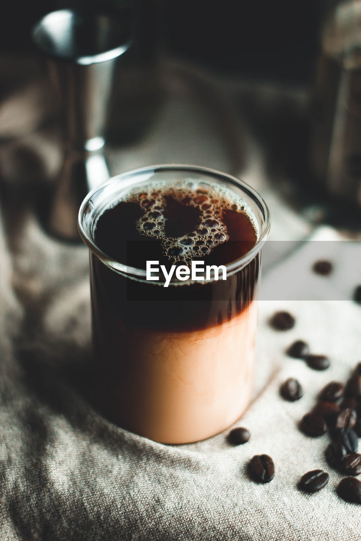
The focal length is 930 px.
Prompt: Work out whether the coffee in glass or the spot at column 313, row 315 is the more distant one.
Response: Farther: the spot at column 313, row 315

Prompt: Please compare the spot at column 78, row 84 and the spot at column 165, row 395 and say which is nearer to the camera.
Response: The closer one is the spot at column 165, row 395.

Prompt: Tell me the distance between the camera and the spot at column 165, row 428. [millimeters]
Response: The depth is 396 millimetres.

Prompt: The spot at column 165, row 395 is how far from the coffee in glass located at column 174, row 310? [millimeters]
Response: 44 millimetres or so.

